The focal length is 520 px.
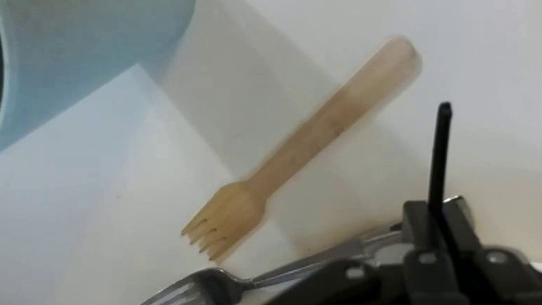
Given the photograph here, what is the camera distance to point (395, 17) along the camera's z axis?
21.5cm

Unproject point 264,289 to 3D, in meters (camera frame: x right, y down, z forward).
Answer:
(-0.003, 0.075, 0.281)

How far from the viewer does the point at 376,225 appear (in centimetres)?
24.9

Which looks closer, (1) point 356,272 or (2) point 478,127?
(1) point 356,272

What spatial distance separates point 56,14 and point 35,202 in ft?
0.672

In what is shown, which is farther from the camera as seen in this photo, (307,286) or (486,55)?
(486,55)

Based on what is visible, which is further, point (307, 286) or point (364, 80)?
point (364, 80)

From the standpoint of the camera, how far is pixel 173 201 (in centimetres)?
28.1

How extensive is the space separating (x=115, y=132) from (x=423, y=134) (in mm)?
155

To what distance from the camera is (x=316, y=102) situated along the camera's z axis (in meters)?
0.238

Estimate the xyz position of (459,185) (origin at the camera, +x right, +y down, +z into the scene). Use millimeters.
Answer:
(87, 15, 229)

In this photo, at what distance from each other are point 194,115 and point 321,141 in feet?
0.212

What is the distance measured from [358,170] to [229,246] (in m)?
0.084

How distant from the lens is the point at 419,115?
225 mm

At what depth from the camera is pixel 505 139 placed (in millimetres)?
216

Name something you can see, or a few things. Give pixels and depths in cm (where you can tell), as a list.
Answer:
- metal fork (221, 287): 28.4 cm
- black scoop (441, 156)
- wooden fork (323, 130): 24.0 cm

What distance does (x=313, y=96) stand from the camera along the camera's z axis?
237mm

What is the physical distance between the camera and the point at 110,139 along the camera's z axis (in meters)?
0.281
